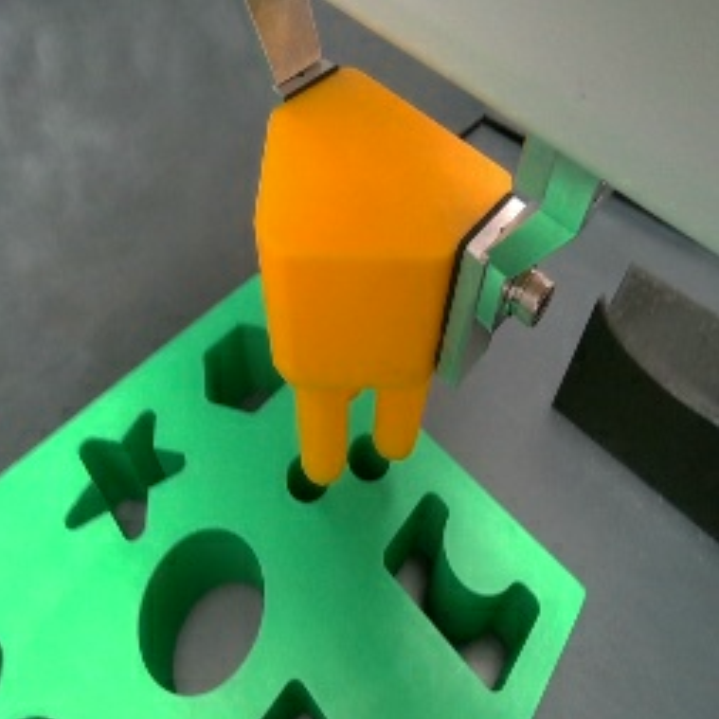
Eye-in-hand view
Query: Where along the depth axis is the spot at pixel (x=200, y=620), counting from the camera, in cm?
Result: 22.6
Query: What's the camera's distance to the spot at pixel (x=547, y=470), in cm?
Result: 28.4
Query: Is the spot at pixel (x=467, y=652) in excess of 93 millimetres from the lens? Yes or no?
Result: Yes
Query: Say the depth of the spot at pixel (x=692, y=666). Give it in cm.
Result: 22.9
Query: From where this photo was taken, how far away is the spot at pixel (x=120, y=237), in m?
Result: 0.298
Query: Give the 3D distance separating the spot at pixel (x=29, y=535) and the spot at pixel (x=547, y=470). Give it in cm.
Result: 28.4
